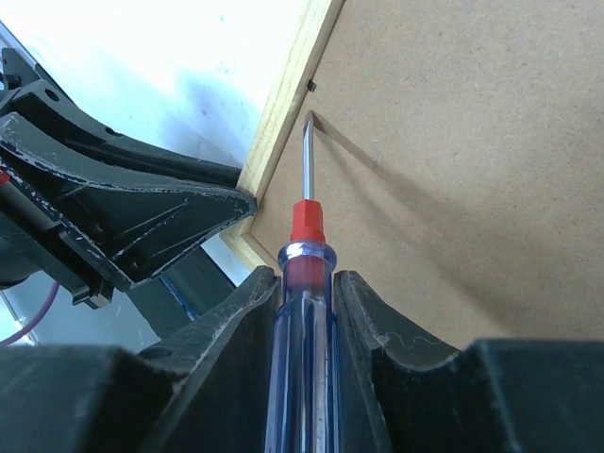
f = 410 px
How far is pixel <339, 113> from where the picture was taken? Round it. Answer in a sentence. Answer: Relative to the camera, pixel <339, 113> sits at a depth of 8 inches.
Depth reading at pixel <214, 176>? Round it. Tell me briefly. Answer: The depth of pixel <214, 176> is 10 inches.
What's the camera depth reading for pixel <176, 318>? Round it. Tell me briefly. Answer: The picture puts pixel <176, 318> at a depth of 14 inches.
how far pixel <278, 25> from pixel <214, 176>
Round it. Answer in a sentence. Answer: Taking depth into account, pixel <278, 25> and pixel <214, 176> are 4 inches apart.
For this image, determine the depth of pixel <278, 25>. Round it. Tell me briefly. Answer: Along the camera's viewing axis, pixel <278, 25> is 8 inches out.
Where along the depth axis is pixel <510, 320>, counting from the camera? Round it. Tell me briefly. Answer: Pixel <510, 320> appears at a camera distance of 6 inches.
How far into the scene is pixel <233, 63>, counting from the camera? Round it. Tell me briefly. Answer: In camera coordinates, pixel <233, 63> has a depth of 9 inches.
Where along the depth axis is pixel <498, 92>, counting from the camera? Round it. Tell me briefly. Answer: Measured from the camera, pixel <498, 92> is 6 inches away.
